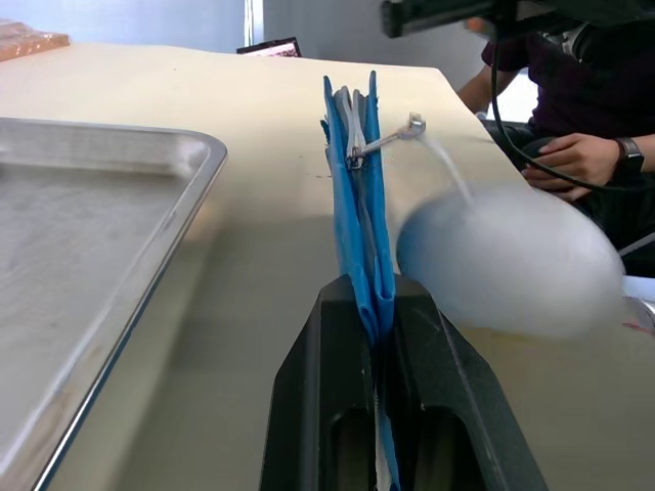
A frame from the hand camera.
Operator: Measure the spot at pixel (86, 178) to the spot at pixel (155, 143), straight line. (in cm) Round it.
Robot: roughly 5 centimetres
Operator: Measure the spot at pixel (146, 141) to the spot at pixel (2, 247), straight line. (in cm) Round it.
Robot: roughly 11 centimetres
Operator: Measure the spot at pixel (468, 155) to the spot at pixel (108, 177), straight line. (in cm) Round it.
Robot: roughly 28 centimetres
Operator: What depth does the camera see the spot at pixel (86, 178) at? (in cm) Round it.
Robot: That's 27 centimetres.
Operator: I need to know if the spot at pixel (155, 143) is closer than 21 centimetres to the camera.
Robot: no
